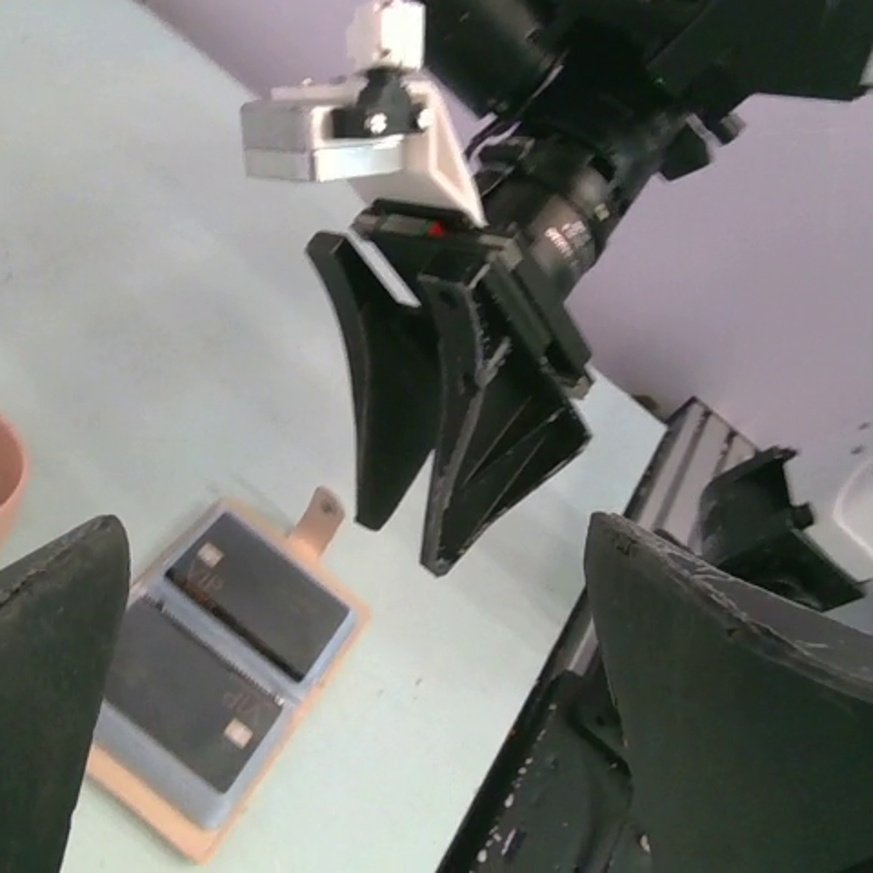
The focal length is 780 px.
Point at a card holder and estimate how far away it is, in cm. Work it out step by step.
Pixel: (244, 622)
Edges: (120, 799), (326, 490)
Span in pixels = sqrt((326 - 120)^2 + (799 - 490)^2) = 371 px
True span: about 17.6 cm
Depth = focal length * true span / span in pixels = 780 * 17.6 / 371 = 37.0 cm
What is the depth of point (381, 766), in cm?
37.9
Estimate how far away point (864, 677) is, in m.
0.07
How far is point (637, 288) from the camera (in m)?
0.72
